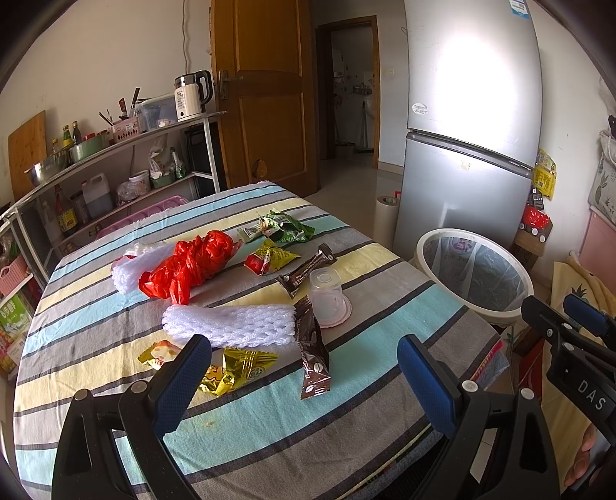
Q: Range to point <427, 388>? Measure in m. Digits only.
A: 0.075
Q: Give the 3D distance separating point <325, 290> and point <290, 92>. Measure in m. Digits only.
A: 1.559
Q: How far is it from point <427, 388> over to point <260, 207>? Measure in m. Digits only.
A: 0.407
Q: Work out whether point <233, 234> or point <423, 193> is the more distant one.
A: point <423, 193>
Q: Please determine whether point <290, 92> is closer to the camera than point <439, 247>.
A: no
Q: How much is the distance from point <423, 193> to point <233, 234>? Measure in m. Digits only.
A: 0.723
